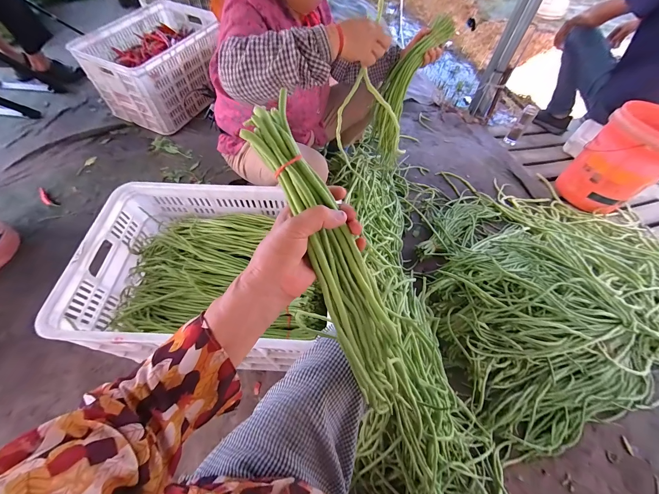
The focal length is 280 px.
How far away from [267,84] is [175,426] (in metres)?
0.57

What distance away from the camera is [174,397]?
0.26 m

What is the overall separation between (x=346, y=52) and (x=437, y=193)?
0.76 m

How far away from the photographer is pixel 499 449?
71.1 centimetres

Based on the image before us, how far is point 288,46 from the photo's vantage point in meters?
0.52

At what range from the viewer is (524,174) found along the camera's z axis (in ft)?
4.37

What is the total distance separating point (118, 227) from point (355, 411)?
754 millimetres

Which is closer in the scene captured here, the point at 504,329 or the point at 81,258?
the point at 81,258

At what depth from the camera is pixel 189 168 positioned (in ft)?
4.31

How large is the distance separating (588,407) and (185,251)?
3.766ft

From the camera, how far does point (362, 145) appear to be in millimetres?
1381

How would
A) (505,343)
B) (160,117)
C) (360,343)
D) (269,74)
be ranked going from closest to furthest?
(360,343) < (269,74) < (505,343) < (160,117)

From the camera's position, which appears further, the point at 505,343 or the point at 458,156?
the point at 458,156

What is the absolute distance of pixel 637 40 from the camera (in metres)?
1.14

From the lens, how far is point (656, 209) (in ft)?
4.25

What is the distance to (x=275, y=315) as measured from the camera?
0.919 feet

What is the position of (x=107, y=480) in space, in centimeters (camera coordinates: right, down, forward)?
(-15.7, 16.6, 19.8)

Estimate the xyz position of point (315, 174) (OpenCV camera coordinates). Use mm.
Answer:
(-14, -72, 279)

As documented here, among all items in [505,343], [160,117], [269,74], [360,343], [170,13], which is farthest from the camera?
[170,13]

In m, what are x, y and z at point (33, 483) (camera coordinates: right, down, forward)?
(-0.176, 0.141, 0.167)

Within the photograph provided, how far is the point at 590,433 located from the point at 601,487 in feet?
0.36

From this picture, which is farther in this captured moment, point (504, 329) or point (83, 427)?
point (504, 329)

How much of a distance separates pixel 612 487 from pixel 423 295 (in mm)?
603
